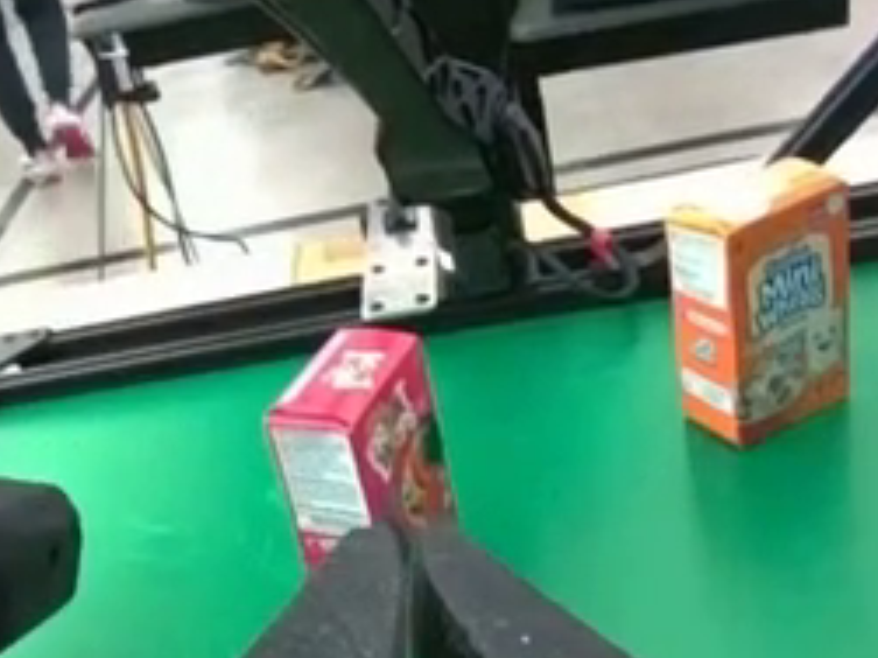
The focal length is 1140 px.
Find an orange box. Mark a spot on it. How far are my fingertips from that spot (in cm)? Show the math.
Where the fingertips would meet: pixel (405, 577), depth ≈ 11.0 cm
Orange box: pixel (760, 243), depth ≈ 51.9 cm
Forward = object depth - fingertip depth = 51.9 - 11.0 = 40.9 cm
Right of the fingertips ≈ 20.1 cm
Down from the fingertips ≈ -8.1 cm
Straight-line distance = sqrt(forward^2 + right^2 + down^2) = sqrt(40.9^2 + 20.1^2 + (-8.1)^2) = 46.3 cm
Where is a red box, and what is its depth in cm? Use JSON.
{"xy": [355, 439], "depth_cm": 45.8}
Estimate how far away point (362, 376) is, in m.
0.48
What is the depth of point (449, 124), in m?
0.62
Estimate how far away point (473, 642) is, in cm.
8.0
